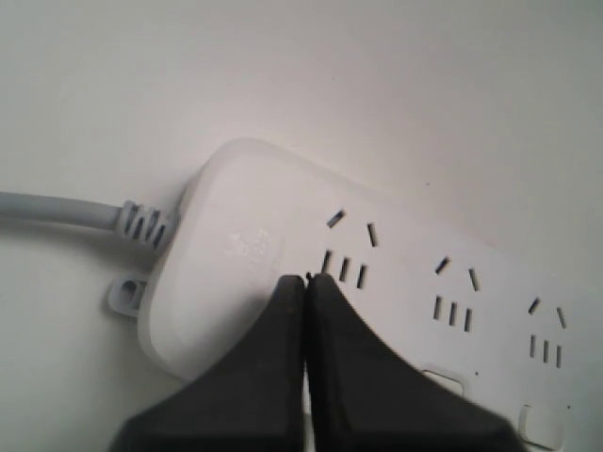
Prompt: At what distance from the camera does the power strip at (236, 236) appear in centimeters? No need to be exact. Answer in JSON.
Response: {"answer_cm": 14}

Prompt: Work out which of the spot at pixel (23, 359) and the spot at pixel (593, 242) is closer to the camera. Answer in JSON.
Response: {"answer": "spot at pixel (23, 359)"}

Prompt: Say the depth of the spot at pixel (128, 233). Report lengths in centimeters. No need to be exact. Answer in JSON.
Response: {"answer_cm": 13}

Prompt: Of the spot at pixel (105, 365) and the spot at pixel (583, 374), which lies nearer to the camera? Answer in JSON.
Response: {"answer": "spot at pixel (105, 365)"}

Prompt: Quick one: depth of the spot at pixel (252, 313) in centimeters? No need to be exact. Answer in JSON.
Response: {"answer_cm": 13}

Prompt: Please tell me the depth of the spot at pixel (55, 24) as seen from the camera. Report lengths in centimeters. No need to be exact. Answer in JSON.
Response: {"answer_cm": 16}

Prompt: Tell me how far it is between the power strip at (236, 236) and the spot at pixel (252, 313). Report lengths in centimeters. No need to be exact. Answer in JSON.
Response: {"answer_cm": 2}

